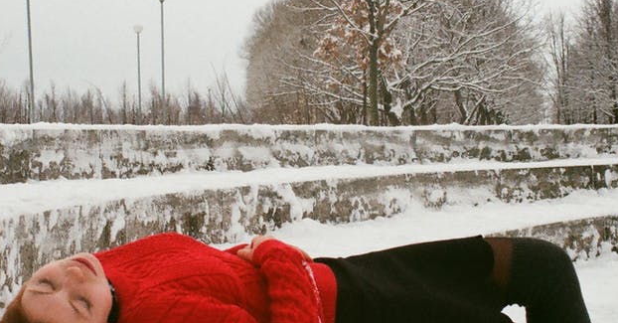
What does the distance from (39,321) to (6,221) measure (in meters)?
0.79

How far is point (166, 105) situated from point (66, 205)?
14335mm

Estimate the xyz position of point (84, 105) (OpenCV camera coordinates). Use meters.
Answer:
(-6.16, -1.53, 20.18)

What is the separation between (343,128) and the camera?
6.72m

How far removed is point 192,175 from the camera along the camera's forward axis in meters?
5.28

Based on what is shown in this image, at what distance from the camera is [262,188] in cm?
488

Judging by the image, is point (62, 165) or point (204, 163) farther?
point (204, 163)

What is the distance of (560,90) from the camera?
37421 millimetres

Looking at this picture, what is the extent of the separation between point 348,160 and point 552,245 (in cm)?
420

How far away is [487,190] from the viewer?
6490 mm

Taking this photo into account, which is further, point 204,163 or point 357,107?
point 357,107

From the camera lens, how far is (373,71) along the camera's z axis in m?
12.4

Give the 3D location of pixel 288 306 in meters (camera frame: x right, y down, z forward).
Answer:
(-0.05, 0.38, 1.98)

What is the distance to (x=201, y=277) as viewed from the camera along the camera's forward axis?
6.64ft

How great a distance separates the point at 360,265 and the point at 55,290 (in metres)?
0.94

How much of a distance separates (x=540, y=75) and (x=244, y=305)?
32.9 m

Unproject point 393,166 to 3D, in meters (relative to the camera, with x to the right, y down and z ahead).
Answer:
(0.77, 0.04, 6.86)

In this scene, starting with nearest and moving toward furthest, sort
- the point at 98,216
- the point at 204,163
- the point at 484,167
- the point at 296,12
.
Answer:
the point at 98,216
the point at 204,163
the point at 484,167
the point at 296,12

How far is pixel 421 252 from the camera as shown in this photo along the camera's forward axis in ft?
8.05

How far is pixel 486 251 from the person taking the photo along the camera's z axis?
2.48m

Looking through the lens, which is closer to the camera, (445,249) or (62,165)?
(445,249)

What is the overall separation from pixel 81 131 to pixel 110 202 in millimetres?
1171

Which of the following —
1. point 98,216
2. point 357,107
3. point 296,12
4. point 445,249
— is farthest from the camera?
point 296,12
